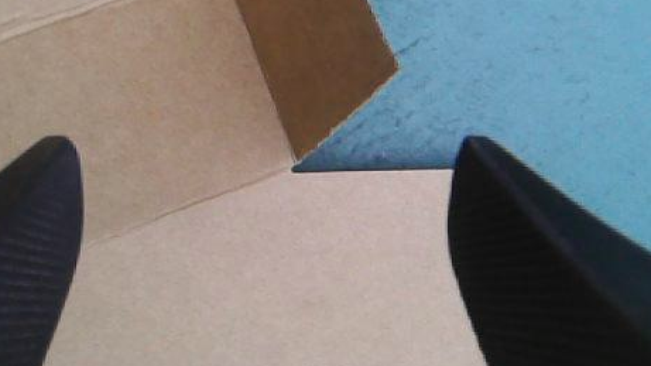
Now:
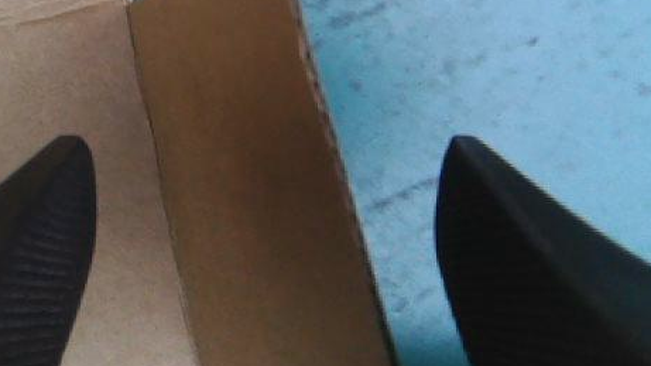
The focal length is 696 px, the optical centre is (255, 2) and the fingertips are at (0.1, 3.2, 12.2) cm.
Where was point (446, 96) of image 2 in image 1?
[404, 2]
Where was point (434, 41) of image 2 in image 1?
out of view
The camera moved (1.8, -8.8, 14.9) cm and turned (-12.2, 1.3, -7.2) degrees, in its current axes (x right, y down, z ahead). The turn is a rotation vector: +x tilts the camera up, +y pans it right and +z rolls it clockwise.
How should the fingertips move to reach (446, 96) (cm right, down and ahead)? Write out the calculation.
In image 1: (404, 2)
Lens distortion: small
Corrected for the turn = (404, 2) rotated by (12.2, -1.3, 7.2) degrees = (399, -129)
Parallax in y = -129 − 96 = -225 px
Pixels from centre = -129 − 2 = -131 px
Depth = (focal length × move down − pixels from centre × move ahead) ÷ parallax = (696 × (-8.8) − (-131) × 14.9) ÷ (-225) = (-6124.8 − (-1951.9)) ÷ (-225) = -4172.9 ÷ (-225) = 18.5 cm
Right of the camera = (x − centre x) × depth ÷ focal length = (446 − 255) × 18.5 ÷ 696 = 5.1 cm
Down from the camera = (y − centre y) × depth ÷ focal length = (96 − 2) × 18.5 ÷ 696 = 2.5 cm
Offset = (right, down, depth) − fingertips = (5.1, 2.5, 18.5) − (0.1, 3.2, 12.2) = (5.0, -0.7, 6.3) cm
Between the fingers? no
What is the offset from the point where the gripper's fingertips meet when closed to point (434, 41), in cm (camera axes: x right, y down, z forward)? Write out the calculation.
In image 1: out of view, so can't triangulate
Depth ≈ 18.4 cm
Right of the camera = (x − centre x) × depth ÷ focal length = (434 − 255) × 18.4 ÷ 696 = 4.7 cm
Down from the camera = (y − centre y) × depth ÷ focal length = (41 − 2) × 18.4 ÷ 696 = 1.0 cm
Offset = (right, down, depth) − fingertips = (4.7, 1.0, 18.4) − (0.1, 3.2, 12.2) = (4.6, -2.2, 6.2) cm
Between the fingers? no
